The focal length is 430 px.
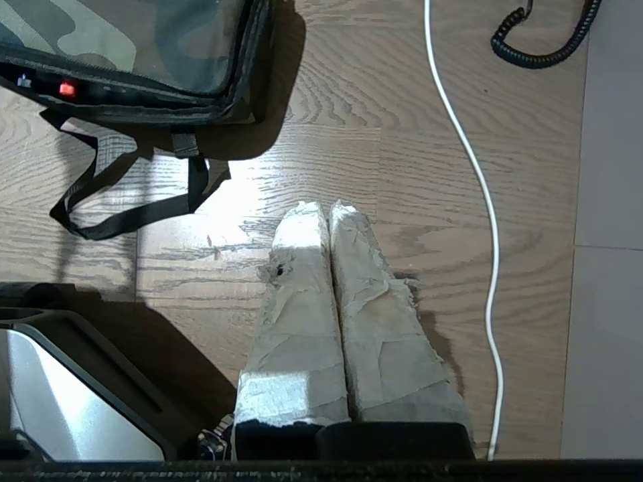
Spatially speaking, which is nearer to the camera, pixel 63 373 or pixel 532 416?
pixel 63 373

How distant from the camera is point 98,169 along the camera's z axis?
570 mm

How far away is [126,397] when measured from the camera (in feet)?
1.197

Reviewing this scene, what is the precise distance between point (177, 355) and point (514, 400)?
1.552 feet

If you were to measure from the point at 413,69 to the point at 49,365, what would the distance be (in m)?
0.548

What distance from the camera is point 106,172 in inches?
22.49

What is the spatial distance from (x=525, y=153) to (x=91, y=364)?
58.0cm

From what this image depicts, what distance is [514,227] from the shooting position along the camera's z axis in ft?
1.991

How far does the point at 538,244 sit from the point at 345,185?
27.4cm

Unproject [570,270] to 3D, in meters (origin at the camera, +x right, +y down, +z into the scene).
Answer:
(0.338, 0.041, 0.614)

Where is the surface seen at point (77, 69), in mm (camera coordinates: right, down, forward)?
(-240, -169, 405)

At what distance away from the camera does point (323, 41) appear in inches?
23.07

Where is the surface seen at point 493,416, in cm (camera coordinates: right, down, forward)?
(23.9, 24.4, 61.8)

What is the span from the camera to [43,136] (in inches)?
22.21

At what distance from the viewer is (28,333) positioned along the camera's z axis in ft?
1.143

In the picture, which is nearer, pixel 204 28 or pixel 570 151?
pixel 204 28

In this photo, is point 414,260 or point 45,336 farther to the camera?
point 414,260

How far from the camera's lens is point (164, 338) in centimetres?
58.8

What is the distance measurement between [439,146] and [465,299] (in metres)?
0.212

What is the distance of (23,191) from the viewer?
1.855ft

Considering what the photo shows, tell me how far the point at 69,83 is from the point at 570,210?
634 mm
